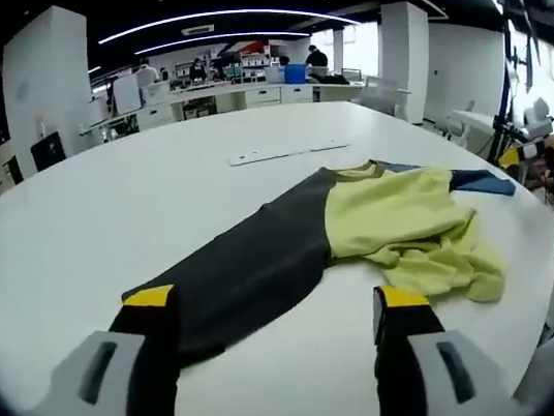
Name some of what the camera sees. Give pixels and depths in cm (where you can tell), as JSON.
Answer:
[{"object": "blue sleeve", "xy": [479, 181]}, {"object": "dark grey sleeve", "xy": [243, 270], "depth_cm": 21.7}, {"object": "white table", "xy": [88, 213], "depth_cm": 31.2}]

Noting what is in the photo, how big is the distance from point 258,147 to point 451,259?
454mm

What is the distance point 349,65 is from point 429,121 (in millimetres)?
2613

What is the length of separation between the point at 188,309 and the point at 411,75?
15.518ft

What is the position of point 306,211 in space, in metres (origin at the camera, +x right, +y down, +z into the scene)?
(0.040, 0.005, 0.294)

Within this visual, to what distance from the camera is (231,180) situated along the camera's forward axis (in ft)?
1.26

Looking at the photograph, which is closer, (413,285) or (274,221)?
(413,285)

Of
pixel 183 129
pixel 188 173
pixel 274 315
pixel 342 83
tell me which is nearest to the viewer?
pixel 274 315

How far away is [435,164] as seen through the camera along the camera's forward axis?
1.387 ft

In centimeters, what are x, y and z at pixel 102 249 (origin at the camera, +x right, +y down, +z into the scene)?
(-25.2, 6.4, 23.8)

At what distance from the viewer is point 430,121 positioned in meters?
3.78

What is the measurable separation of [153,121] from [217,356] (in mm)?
2201

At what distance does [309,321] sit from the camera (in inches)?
6.82

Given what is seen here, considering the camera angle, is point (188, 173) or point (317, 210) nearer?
point (317, 210)

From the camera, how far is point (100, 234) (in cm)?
26.6

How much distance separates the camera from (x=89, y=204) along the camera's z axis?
0.34 meters

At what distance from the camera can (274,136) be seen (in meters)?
0.58

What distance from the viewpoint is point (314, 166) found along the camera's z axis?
0.42m
